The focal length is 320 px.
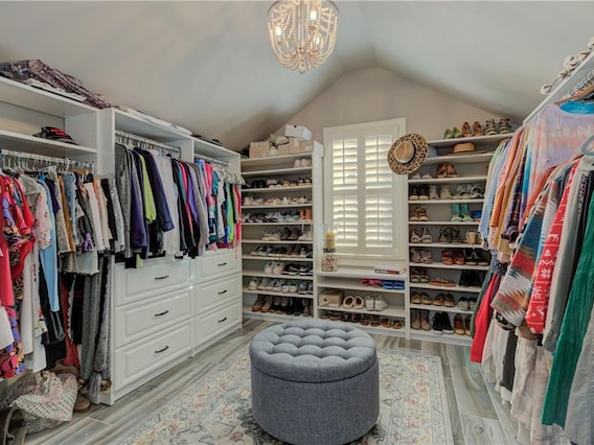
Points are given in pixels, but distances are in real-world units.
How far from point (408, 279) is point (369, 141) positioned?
161cm

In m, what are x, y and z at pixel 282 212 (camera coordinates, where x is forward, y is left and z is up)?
(3.85, 0.17, 0.12)

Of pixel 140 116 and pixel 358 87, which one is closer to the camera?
pixel 140 116

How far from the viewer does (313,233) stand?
11.7 ft

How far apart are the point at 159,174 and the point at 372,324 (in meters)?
2.55

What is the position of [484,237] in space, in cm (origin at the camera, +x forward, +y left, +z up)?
(190, -113, -9)

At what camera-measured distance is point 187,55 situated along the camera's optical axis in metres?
2.42

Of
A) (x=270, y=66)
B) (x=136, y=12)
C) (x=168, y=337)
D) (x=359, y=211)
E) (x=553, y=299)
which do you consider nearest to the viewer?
(x=553, y=299)

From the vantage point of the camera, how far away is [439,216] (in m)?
3.40

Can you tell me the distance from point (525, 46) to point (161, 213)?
254 centimetres

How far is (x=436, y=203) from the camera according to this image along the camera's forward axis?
130 inches

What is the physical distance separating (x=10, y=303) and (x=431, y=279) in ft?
11.0

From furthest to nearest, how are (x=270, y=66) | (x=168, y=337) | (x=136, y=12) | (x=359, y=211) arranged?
1. (x=359, y=211)
2. (x=270, y=66)
3. (x=168, y=337)
4. (x=136, y=12)

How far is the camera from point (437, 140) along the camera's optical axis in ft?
10.3

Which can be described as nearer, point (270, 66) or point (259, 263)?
point (270, 66)

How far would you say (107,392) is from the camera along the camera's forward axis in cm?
205

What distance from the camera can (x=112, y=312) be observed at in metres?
2.05

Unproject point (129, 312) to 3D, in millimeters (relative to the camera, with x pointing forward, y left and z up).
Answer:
(2164, 1154, -623)

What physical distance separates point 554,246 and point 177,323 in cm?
252

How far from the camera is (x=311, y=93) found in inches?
149

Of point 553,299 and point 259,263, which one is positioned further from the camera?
point 259,263

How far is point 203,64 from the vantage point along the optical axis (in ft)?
8.42

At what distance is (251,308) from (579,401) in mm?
3387
